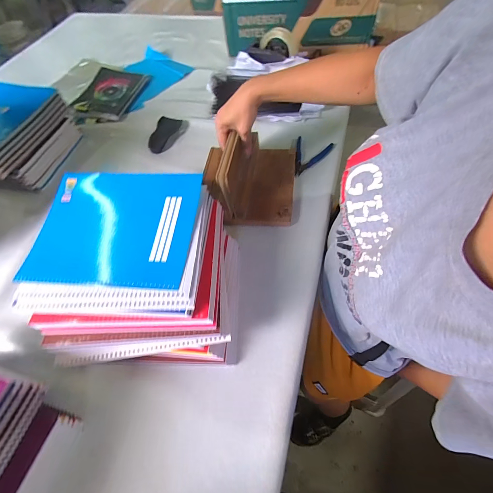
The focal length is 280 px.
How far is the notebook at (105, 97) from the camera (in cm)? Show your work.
Opposite edges: (69, 106), (151, 78)
Physical span ≈ 25.7 cm
Span in pixels = √((151 - 69)² + (106 - 78)²) = 87 px
Distance from the camera = focal length × physical span / span in pixels = 280 × 25.7 / 87 = 82.7 cm
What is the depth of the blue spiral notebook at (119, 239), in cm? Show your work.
Opposite edges: (14, 280), (201, 175)
Physical span ≈ 33.0 cm
Span in pixels = √((201 - 14)² + (280 - 175)²) = 214 px
Distance from the camera = focal length × physical span / span in pixels = 280 × 33.0 / 214 = 43.2 cm
